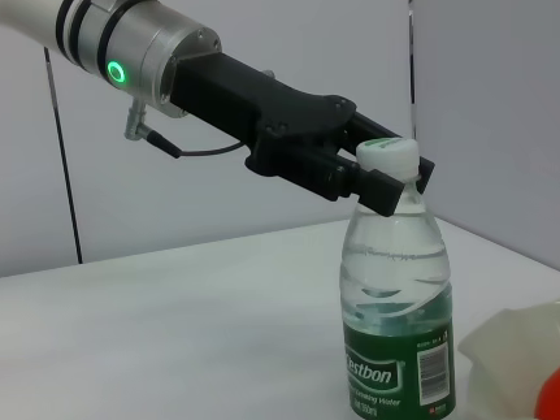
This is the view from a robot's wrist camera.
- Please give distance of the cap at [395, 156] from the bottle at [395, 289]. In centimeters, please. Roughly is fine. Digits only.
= 7
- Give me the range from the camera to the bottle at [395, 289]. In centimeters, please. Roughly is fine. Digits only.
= 41
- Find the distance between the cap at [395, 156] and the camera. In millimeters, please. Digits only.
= 403
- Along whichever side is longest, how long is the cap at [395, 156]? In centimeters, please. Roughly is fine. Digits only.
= 3
